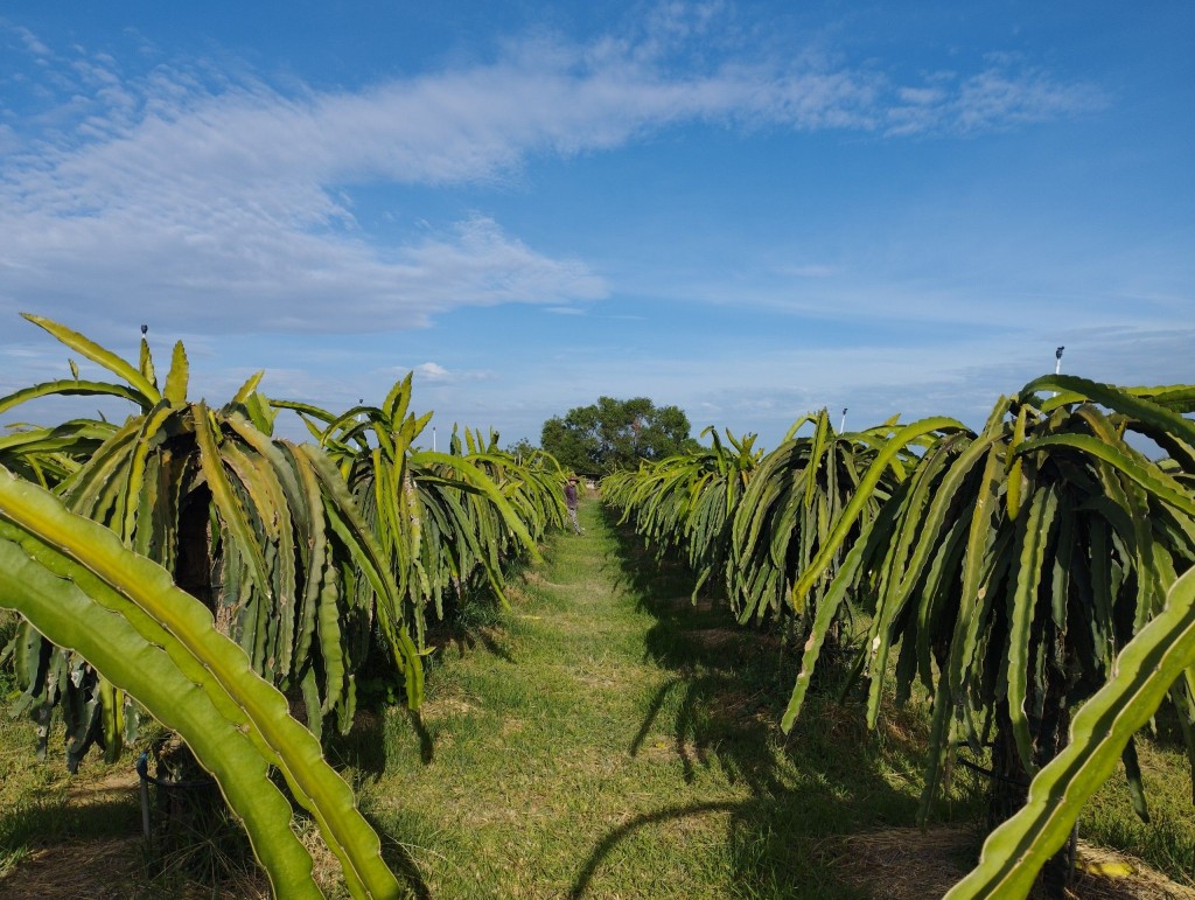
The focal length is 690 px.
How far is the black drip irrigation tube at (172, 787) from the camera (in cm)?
245.1
